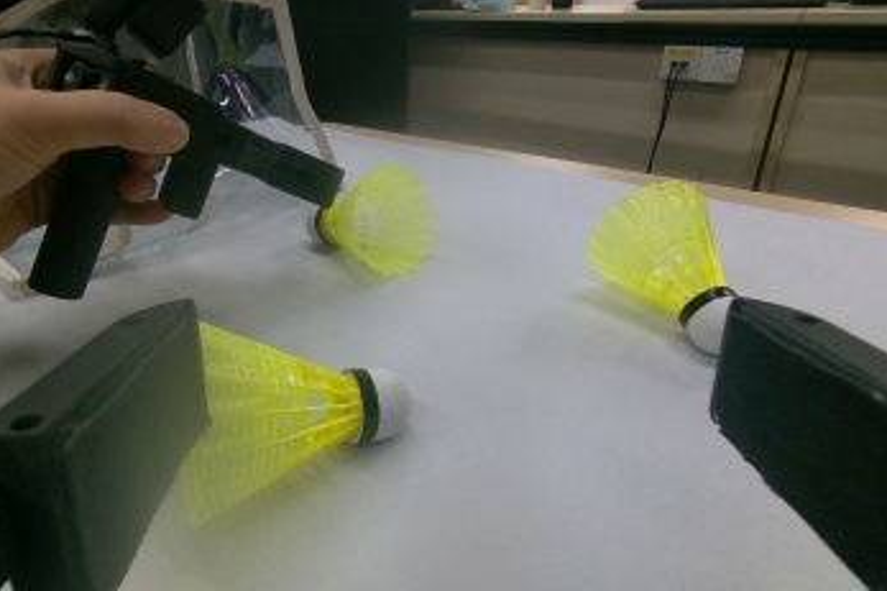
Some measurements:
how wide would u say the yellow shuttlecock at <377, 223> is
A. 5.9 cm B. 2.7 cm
A
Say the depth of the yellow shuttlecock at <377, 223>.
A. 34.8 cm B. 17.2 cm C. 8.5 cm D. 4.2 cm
A
